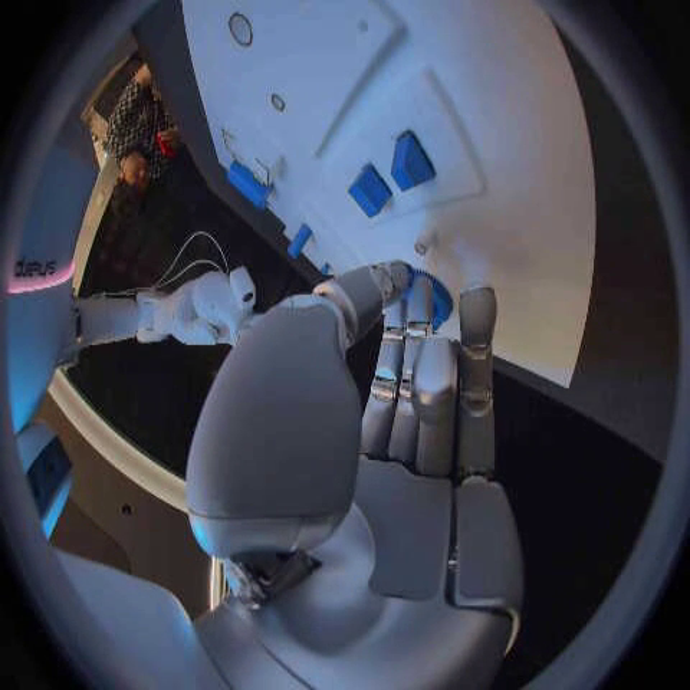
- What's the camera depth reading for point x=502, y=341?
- 15.2 centimeters
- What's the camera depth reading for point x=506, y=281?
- 10.0 centimeters
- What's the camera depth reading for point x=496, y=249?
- 9.0 centimeters
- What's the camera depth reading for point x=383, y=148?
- 8.5 centimeters
